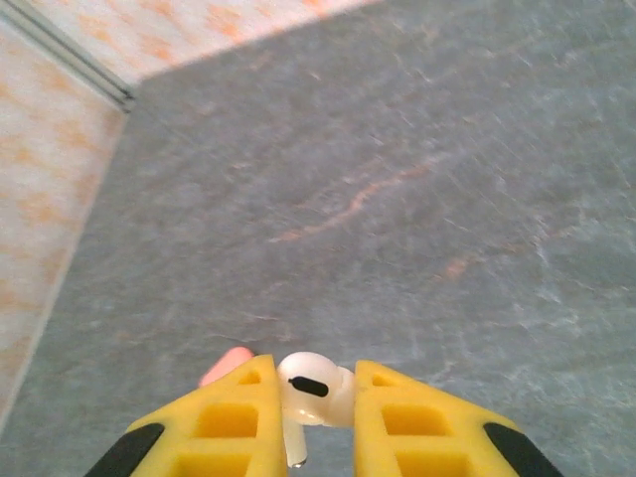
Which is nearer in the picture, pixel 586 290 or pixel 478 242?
pixel 586 290

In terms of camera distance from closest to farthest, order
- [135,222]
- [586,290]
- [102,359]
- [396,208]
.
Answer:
1. [586,290]
2. [396,208]
3. [102,359]
4. [135,222]

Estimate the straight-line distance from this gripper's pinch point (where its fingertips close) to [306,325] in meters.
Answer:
0.257

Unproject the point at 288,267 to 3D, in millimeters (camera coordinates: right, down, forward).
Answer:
(-32, 32, 379)

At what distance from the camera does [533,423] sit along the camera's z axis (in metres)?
0.245

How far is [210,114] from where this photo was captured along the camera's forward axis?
0.541m

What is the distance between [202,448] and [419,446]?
3.3 cm

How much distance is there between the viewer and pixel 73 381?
0.460 m

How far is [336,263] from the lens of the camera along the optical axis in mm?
356

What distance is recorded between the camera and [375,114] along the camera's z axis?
403 mm

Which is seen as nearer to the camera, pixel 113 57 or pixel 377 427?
pixel 377 427

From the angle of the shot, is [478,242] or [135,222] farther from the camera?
[135,222]

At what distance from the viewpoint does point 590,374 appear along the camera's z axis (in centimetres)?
24.1

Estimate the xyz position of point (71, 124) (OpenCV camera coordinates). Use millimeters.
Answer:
(-431, -190, 661)

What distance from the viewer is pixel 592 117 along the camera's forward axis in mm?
300

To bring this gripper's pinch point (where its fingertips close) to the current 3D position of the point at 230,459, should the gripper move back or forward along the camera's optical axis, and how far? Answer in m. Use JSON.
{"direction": "back", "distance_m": 0.036}

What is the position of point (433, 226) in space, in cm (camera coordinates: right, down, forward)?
(9.4, -0.8, 32.6)

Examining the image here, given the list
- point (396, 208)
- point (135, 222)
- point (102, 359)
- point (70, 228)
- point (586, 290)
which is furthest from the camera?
point (70, 228)

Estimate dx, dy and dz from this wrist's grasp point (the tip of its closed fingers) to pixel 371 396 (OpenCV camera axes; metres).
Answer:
(0.009, -0.005, -0.021)

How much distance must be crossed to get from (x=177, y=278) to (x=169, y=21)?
0.392 metres

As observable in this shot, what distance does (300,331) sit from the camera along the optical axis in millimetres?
346

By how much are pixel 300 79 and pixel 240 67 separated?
0.125 metres

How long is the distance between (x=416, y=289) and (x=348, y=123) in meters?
0.199

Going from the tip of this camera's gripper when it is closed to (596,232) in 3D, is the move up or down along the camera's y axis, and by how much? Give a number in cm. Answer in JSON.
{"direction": "up", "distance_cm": 3.7}

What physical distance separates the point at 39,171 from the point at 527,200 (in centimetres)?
69.3

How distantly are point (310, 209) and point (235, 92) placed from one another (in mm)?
246

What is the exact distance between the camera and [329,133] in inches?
16.61
